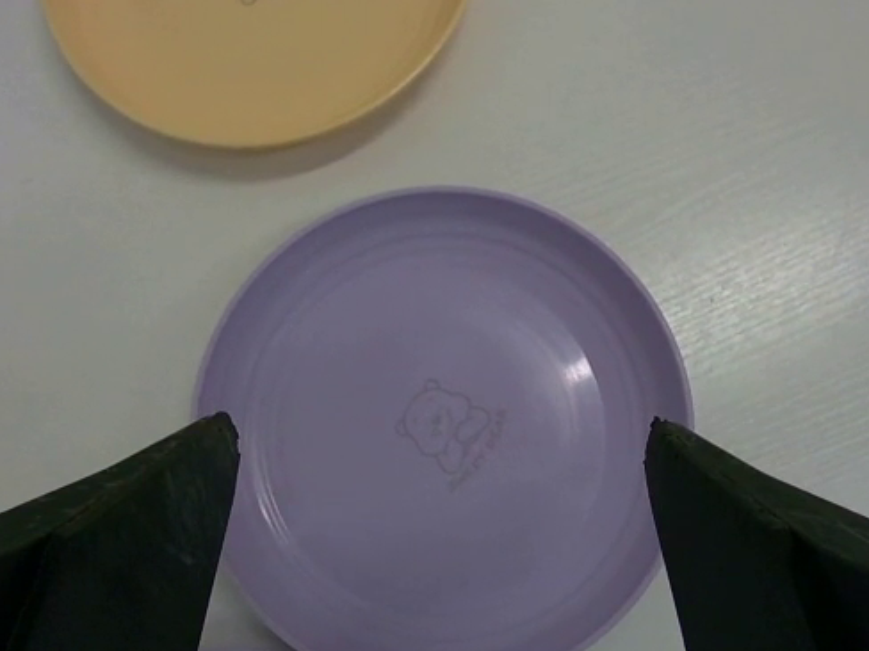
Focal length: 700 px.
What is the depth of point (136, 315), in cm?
30.6
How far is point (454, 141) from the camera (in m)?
0.314
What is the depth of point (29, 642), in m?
0.077
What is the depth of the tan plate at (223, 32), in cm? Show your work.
Physical span ≈ 17.3 cm
Edge pixels: (54, 34), (449, 34)
Span in the image = 449 - 54 = 395 px
Depth = focal length · physical span / span in the image = 700 · 17.3 / 395 = 30.7 cm
